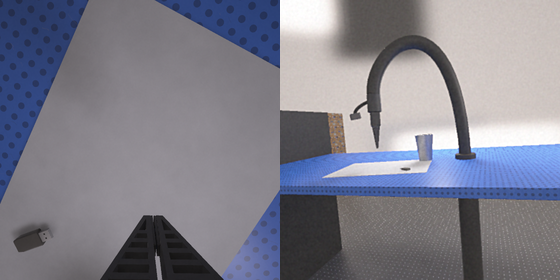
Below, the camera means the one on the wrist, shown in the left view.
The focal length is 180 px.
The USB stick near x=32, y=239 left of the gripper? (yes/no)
Yes
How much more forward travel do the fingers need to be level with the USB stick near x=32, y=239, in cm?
About 7 centimetres
